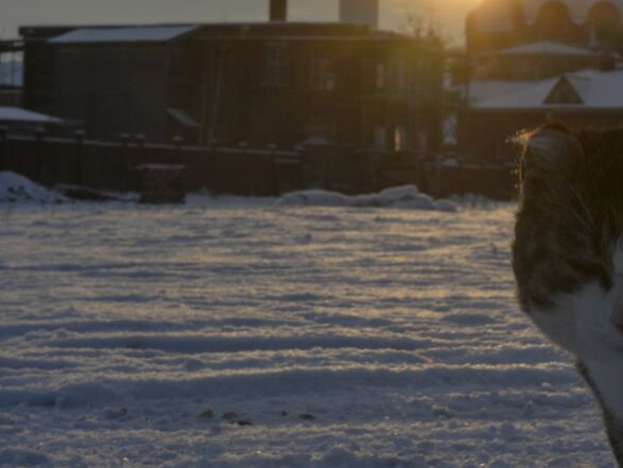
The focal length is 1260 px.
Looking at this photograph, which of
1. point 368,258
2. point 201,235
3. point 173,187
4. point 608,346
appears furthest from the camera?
point 173,187

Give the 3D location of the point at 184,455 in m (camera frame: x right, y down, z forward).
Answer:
(-0.43, 0.76, 4.44)

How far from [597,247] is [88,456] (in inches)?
96.3

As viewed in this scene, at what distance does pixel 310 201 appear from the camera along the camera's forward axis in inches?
938

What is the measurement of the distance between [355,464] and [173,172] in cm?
2161

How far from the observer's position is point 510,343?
21.9ft

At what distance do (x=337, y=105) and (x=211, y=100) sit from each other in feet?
17.9

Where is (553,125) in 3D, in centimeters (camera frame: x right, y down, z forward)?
(50, -23, 259)

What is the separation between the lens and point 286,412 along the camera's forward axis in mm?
5128

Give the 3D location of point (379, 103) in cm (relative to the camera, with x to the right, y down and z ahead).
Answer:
(285, -550, 5308)

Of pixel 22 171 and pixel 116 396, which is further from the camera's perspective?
pixel 22 171

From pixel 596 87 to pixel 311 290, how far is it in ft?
174

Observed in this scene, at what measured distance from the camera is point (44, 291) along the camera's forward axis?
354 inches

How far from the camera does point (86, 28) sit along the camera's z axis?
184 feet

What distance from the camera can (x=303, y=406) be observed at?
5247 millimetres

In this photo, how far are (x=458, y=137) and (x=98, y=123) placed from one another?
61.9 feet

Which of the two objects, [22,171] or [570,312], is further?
[22,171]

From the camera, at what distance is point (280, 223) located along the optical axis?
16.7m

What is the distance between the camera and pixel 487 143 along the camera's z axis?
6298cm

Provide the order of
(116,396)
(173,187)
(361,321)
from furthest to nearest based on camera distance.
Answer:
(173,187) > (361,321) > (116,396)

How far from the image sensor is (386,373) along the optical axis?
579 centimetres

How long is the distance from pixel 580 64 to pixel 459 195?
33871 millimetres

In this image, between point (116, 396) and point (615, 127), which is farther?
point (116, 396)
